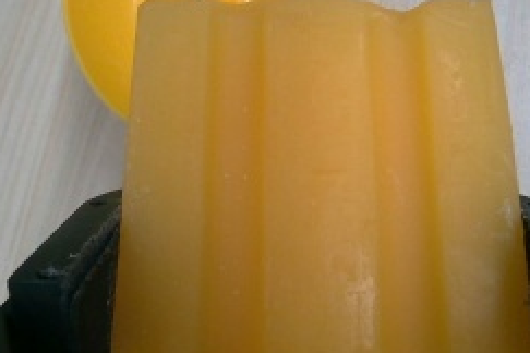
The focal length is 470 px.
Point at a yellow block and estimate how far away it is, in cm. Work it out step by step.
Pixel: (323, 323)
Edge pixels: (123, 223), (520, 223)
Span in the image = 520 − 123 = 397 px
Real span ≈ 6.6 cm
Distance = focal length × real span / span in the image = 470 × 6.6 / 397 = 7.8 cm
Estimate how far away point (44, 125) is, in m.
0.20
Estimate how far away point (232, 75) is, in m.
0.08
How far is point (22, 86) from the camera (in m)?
0.21
